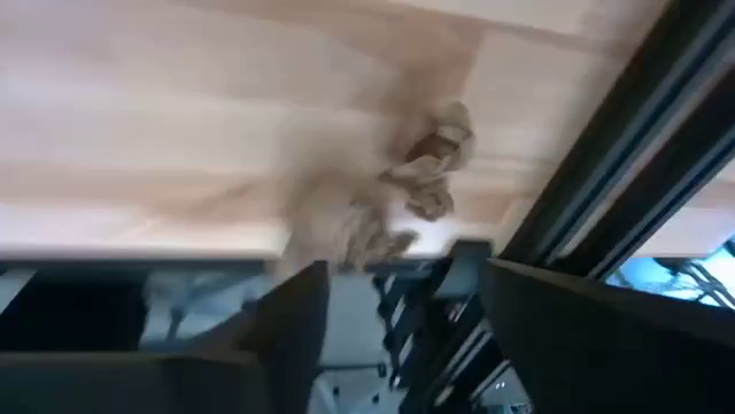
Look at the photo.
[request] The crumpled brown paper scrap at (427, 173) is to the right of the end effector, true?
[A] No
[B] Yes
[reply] [B] Yes
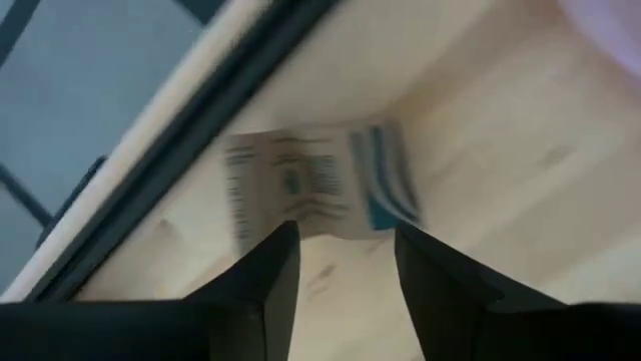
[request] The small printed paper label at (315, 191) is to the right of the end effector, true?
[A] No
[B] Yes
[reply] [A] No
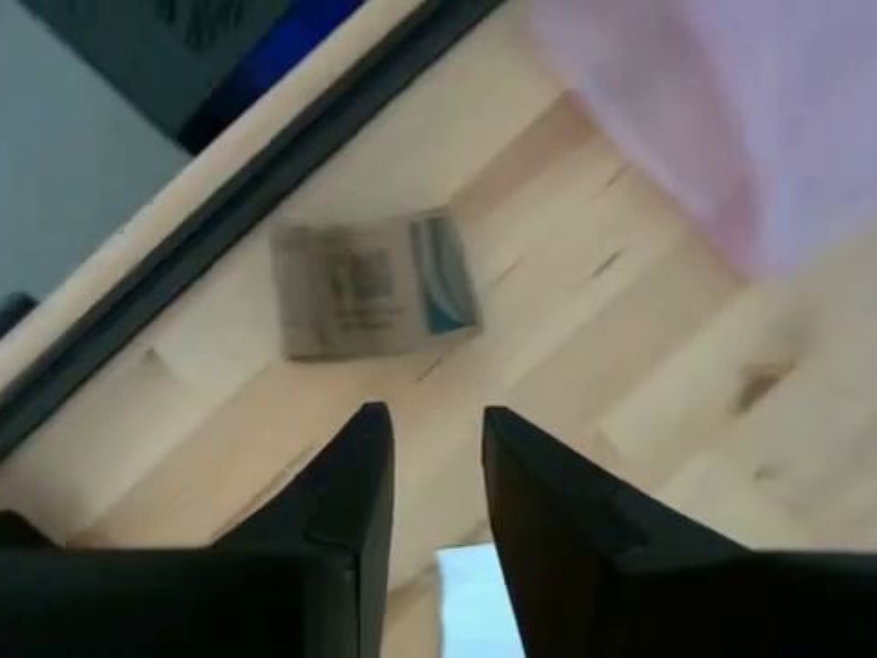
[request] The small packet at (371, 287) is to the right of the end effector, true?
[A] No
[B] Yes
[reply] [A] No
